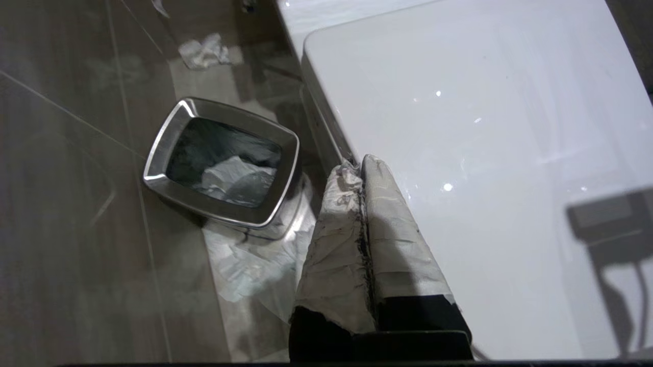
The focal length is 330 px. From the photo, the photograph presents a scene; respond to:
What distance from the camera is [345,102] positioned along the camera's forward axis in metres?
0.374

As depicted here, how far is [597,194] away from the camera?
1.252ft

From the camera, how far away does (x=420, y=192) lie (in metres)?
0.368
